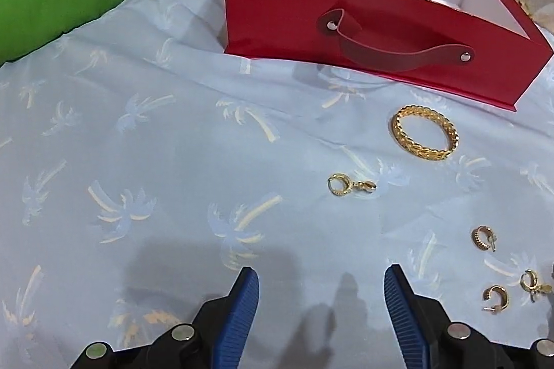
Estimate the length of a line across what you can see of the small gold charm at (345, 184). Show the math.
True size ≈ 3.3 cm
Opposite edges: (327, 184), (375, 184)
Size in pixels = 375 − 327 = 48 px
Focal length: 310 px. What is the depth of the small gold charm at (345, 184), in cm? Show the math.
Distance = focal length × true size / size in pixels = 310 × 3.3 / 48 = 21.3 cm
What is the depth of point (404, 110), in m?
0.255
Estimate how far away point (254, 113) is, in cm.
22.0
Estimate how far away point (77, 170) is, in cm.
17.2
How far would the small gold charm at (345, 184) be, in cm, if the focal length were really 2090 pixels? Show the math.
Distance = focal length × true size / size in pixels = 2090 × 3.3 / 48 = 143.7 cm
